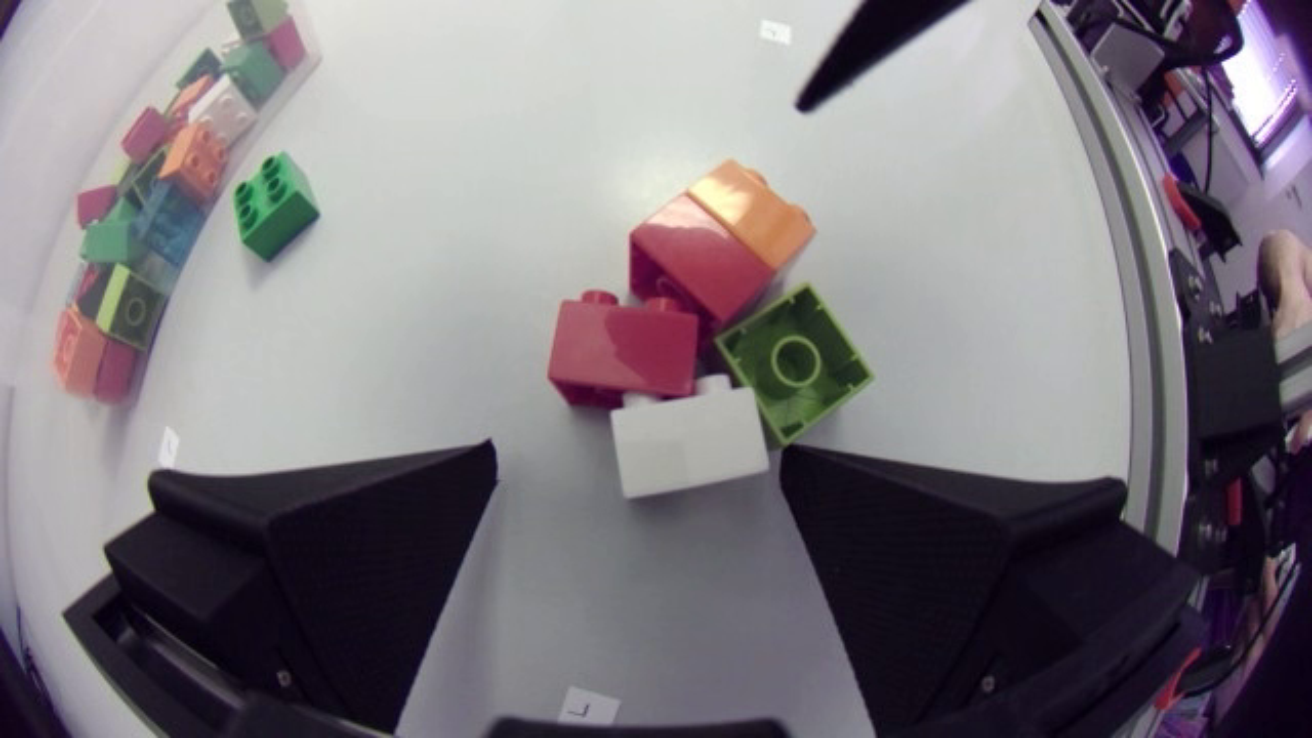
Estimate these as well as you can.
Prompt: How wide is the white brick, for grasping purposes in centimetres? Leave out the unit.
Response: 1.9

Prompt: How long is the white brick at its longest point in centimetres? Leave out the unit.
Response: 3.2

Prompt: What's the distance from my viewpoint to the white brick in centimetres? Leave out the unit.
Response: 9.6

